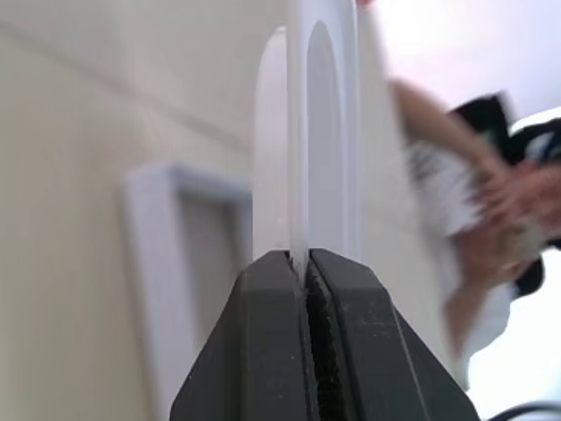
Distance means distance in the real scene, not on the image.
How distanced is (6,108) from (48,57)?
34mm

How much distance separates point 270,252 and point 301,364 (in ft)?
0.101

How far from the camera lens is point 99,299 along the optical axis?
0.211 metres

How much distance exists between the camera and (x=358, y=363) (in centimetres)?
6.7

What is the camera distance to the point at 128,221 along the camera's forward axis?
0.777 ft

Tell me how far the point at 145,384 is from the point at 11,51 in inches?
5.03

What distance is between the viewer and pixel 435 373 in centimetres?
6.9

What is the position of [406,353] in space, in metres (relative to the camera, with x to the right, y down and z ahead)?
(0.014, 0.016, 0.070)

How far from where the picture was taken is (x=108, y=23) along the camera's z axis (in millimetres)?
260

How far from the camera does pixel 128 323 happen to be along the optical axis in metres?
0.221

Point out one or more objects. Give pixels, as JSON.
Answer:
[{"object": "insert", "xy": [309, 77]}]

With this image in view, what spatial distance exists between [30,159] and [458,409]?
0.568 ft

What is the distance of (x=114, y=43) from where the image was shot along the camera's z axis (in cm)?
26.1

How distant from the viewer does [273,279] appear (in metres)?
0.082

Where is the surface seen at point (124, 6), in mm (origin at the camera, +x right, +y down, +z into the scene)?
(-72, -94, 275)
